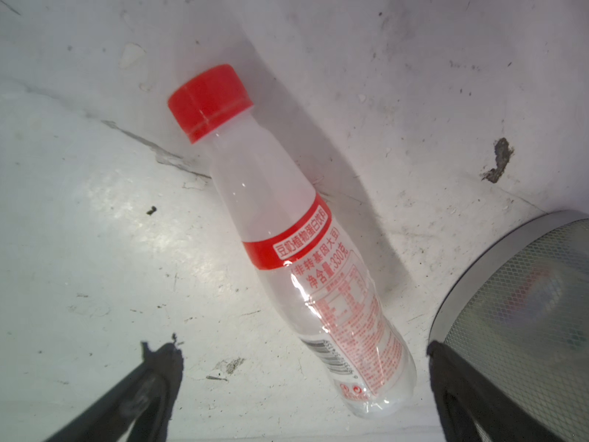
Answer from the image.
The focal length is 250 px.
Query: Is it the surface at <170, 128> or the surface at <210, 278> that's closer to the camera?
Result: The surface at <170, 128>
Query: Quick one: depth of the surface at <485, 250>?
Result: 210 mm
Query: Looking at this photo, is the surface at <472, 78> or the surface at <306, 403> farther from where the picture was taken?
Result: The surface at <306, 403>
